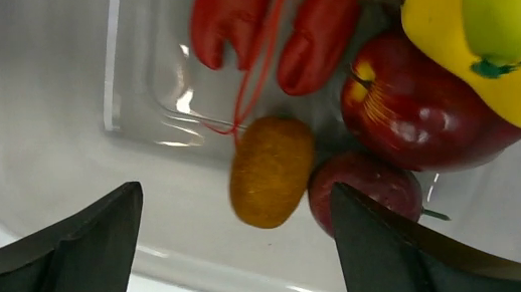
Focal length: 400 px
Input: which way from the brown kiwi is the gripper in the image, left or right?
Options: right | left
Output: left
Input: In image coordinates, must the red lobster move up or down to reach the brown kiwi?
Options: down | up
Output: down
